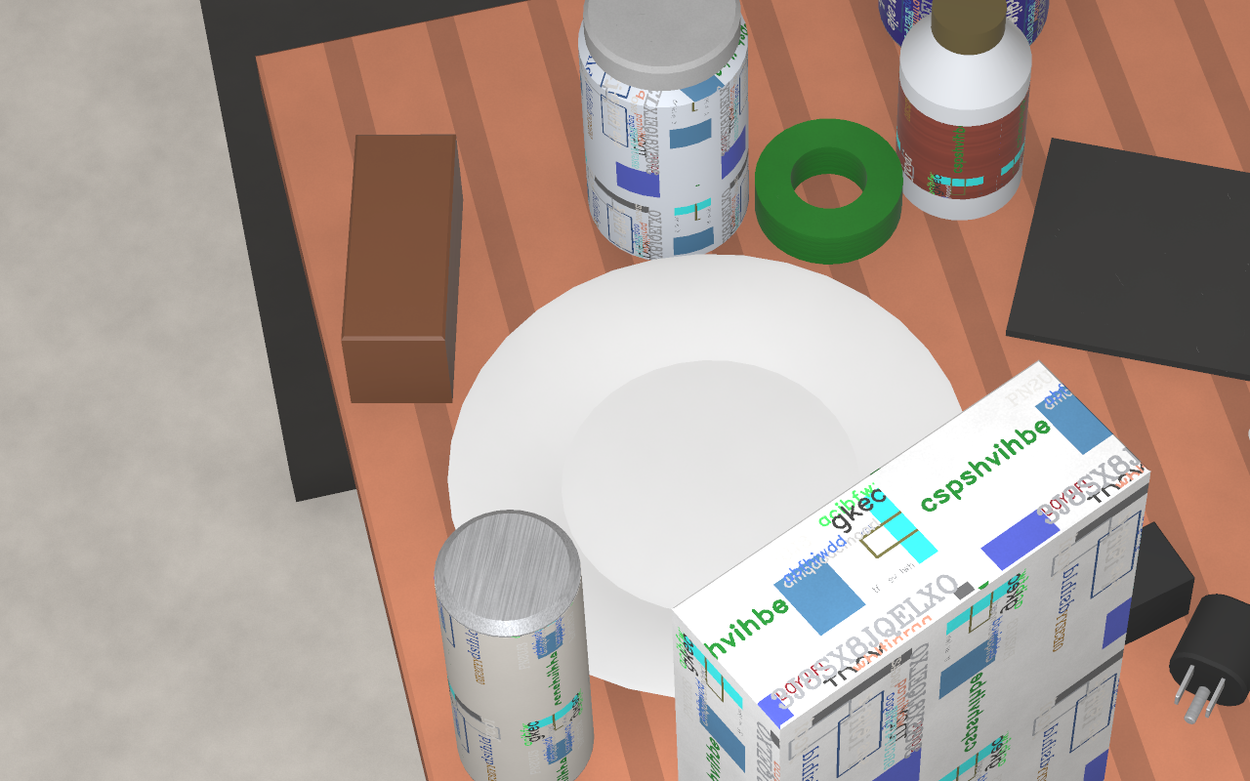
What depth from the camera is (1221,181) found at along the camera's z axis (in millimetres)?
1665

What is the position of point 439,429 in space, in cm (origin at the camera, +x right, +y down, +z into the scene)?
(-7.5, 1.6, 161.4)

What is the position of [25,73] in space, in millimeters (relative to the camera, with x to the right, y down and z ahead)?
(-416, -220, 2749)

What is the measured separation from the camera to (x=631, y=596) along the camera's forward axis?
1.56 m

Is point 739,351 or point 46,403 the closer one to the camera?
point 739,351

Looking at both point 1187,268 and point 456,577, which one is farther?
point 1187,268

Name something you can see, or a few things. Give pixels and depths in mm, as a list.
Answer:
- plate (687,429): 1605 mm

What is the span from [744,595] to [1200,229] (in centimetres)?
43.1

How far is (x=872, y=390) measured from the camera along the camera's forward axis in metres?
1.60

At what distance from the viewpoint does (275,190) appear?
2.27 metres

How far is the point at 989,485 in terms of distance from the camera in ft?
4.31

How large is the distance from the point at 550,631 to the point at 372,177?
0.926 feet

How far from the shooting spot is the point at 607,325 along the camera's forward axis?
162.5cm

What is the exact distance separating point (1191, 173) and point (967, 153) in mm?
108

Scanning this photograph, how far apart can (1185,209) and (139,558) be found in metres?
1.04

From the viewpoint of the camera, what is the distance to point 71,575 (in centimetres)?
252.4

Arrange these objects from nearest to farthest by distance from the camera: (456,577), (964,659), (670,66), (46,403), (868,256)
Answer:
(964,659) < (456,577) < (670,66) < (868,256) < (46,403)

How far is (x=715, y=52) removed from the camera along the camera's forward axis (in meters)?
1.55
